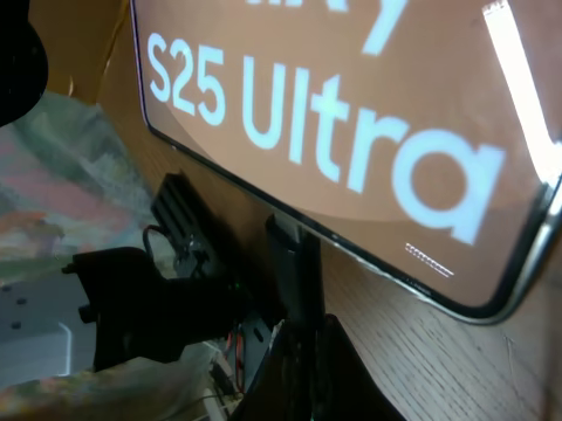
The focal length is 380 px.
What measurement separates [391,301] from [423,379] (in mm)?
60

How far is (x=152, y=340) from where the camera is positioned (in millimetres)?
303

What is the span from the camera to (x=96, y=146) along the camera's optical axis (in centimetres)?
83.0

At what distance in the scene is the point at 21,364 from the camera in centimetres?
24.0

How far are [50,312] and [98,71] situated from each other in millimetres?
624

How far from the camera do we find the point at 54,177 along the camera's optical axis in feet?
2.681

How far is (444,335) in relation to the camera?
268 mm

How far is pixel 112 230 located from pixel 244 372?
753 mm

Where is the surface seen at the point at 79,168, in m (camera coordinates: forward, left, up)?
(0.837, 0.435, 0.090)

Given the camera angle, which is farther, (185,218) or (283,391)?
(185,218)

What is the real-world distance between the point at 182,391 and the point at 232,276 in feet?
5.146

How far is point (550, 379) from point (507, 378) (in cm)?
2.4

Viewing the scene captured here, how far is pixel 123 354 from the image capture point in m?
0.280

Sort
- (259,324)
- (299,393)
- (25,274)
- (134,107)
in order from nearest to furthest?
(299,393)
(259,324)
(134,107)
(25,274)

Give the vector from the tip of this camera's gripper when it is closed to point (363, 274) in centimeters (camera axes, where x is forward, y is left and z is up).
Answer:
(22.2, -6.5, -1.9)

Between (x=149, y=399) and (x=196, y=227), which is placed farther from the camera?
(x=149, y=399)

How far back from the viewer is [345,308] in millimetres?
327

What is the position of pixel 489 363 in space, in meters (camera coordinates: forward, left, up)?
(0.246, -0.140, -0.102)

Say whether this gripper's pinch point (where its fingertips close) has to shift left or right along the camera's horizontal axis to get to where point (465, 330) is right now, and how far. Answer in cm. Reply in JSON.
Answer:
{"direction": "right", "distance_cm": 12.5}

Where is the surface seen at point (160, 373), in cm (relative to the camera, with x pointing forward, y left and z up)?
(153.8, 47.6, -65.2)

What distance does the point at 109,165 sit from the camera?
0.874 m

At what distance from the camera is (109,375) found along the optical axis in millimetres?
1362

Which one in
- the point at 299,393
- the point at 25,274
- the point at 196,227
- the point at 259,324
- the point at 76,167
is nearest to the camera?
the point at 299,393

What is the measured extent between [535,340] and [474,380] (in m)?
0.050

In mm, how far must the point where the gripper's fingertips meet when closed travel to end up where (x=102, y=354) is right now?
226

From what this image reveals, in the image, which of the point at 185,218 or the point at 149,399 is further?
the point at 149,399

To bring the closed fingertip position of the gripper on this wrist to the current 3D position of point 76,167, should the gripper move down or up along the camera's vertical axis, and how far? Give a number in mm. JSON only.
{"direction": "up", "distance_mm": 126}
